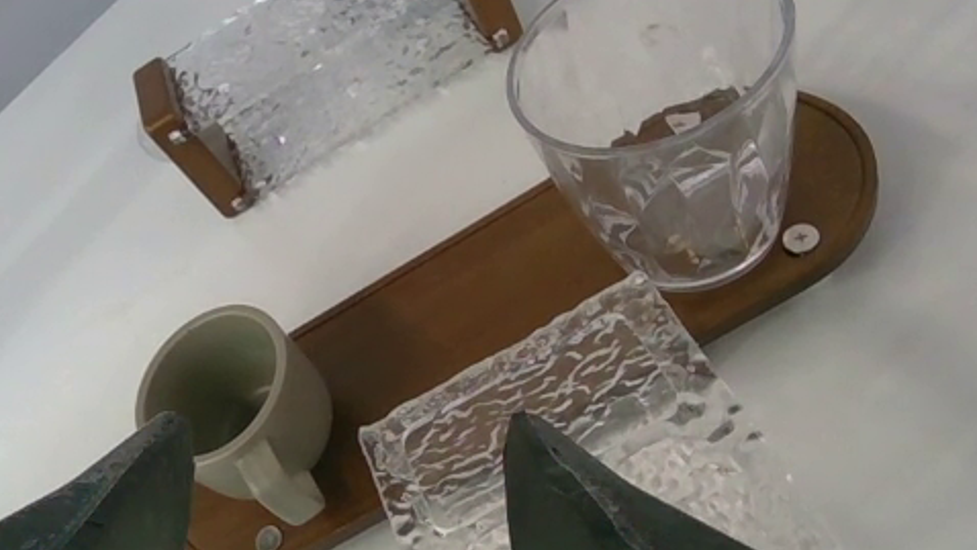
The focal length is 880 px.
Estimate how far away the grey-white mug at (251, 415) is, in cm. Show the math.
Real size ≈ 7.6 cm
Edge pixels: (170, 337), (310, 472)
Size in pixels = sqrt((310 - 170)^2 + (472 - 337)^2) = 194 px
Depth = focal length * real size / size in pixels = 880 * 7.6 / 194 = 34.5 cm
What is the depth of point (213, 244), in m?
0.494
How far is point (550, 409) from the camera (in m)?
0.261
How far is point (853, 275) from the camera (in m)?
0.316
